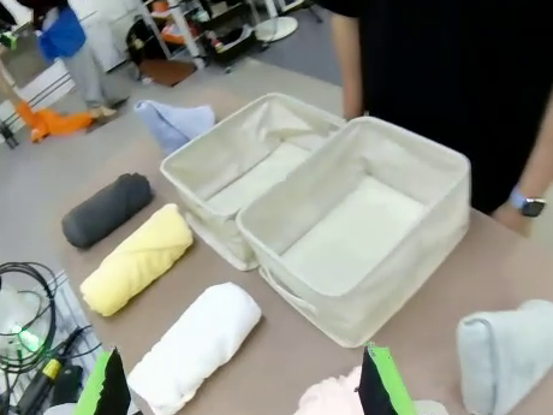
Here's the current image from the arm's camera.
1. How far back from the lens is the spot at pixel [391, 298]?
0.555 meters.
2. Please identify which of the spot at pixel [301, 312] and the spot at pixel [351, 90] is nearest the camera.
The spot at pixel [301, 312].
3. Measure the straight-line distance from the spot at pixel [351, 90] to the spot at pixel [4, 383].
1.044 meters.
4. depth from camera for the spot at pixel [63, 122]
3.294 meters.
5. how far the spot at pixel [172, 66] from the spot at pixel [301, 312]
3.184 meters.
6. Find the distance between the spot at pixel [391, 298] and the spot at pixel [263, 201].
0.229 meters.
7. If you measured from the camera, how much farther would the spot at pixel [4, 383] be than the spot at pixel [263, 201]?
0.209 meters.
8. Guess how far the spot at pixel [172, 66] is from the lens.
3.391 meters.
